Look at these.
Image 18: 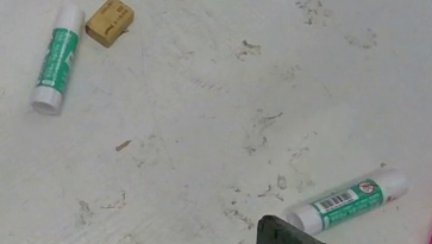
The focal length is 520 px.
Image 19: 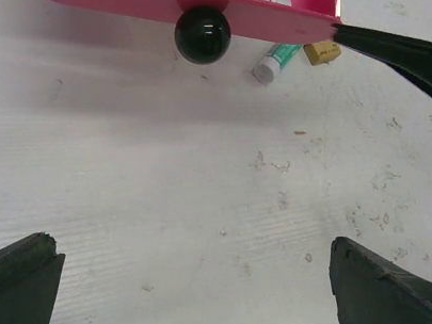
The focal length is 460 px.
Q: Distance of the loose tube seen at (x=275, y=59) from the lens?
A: 40.0 cm
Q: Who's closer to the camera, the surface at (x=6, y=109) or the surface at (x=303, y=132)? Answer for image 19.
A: the surface at (x=6, y=109)
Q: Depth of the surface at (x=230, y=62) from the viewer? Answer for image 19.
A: 40.0 cm
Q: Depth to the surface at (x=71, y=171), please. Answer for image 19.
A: 30.5 cm
